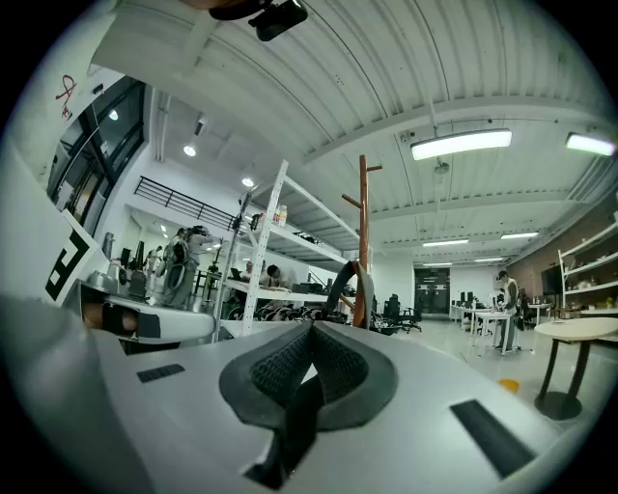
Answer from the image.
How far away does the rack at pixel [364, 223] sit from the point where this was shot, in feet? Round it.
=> The camera is 2 feet from the rack at pixel [364, 223].
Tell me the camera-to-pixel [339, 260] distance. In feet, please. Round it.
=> It's roughly 5 feet from the lens.
